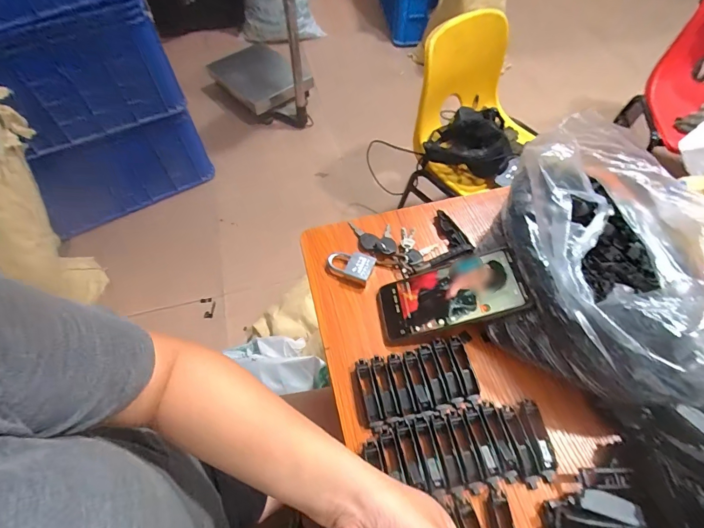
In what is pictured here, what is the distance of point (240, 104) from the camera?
64.47 inches

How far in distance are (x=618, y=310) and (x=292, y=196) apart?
134.2 cm

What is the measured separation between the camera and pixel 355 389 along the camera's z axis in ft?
1.366

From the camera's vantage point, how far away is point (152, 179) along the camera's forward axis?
4.433ft

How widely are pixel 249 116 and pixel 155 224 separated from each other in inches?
25.11

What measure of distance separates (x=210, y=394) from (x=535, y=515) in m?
0.321

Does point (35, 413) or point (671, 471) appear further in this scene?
point (671, 471)

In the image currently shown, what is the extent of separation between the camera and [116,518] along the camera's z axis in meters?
0.209

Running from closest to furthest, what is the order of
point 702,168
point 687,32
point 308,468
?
point 308,468 → point 702,168 → point 687,32

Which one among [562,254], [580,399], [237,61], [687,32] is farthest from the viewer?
[237,61]

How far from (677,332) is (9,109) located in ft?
4.315

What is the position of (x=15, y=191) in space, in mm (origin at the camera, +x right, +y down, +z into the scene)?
(-826, -179, 915)

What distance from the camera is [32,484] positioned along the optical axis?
0.612ft

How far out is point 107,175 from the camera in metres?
1.241

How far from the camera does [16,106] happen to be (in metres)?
0.925

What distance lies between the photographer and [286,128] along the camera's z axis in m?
1.633

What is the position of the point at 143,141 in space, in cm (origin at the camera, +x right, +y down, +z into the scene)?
(-68.4, -40.2, 122.5)

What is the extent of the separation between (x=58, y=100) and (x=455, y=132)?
1.093m

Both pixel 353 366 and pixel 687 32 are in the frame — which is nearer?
pixel 353 366

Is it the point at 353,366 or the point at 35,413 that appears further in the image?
the point at 353,366

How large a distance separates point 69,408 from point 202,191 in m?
1.316

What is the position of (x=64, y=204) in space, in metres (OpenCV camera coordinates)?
(-0.980, -0.204, 1.268)

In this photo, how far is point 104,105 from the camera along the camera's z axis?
108.6 centimetres
